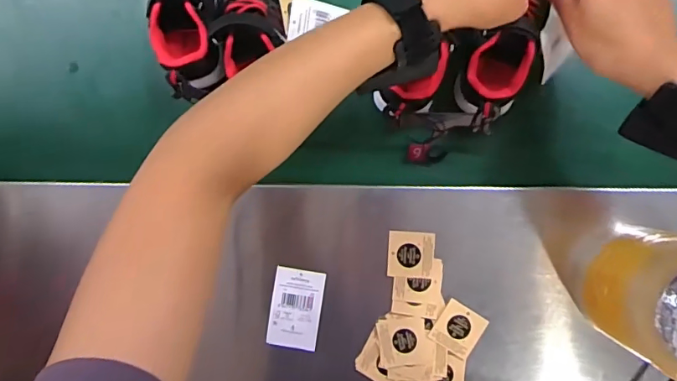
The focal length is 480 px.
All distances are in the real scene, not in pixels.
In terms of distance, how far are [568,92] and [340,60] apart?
280 millimetres

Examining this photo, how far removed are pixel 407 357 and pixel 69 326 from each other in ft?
1.046

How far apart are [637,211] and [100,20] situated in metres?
0.572

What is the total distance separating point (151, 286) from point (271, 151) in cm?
10.7

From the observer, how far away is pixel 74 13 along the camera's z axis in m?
0.506

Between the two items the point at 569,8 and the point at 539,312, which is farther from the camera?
the point at 539,312

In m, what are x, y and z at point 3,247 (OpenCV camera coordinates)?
(-0.461, 0.078, 0.663)

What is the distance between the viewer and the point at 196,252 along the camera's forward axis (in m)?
0.264

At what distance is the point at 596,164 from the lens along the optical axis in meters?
0.483

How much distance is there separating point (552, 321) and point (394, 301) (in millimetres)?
296

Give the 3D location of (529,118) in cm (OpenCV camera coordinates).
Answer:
(19.3, -7.3, 48.7)

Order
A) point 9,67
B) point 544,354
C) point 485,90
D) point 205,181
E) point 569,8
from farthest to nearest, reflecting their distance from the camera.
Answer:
point 544,354 → point 9,67 → point 485,90 → point 569,8 → point 205,181

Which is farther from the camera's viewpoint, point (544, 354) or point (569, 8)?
point (544, 354)

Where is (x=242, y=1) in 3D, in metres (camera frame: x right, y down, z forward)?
(-0.088, -0.173, 0.441)

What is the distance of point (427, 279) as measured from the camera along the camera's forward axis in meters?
0.466

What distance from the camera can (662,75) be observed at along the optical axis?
0.335 metres

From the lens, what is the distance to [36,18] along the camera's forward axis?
19.96 inches

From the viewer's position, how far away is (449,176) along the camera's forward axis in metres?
0.499

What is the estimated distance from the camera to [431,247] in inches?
18.38

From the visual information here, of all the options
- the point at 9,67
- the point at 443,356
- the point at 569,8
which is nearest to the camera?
the point at 569,8

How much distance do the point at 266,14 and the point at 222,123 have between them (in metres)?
0.196

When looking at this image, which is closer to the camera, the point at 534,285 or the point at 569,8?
the point at 569,8

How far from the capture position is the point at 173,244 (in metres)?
0.254
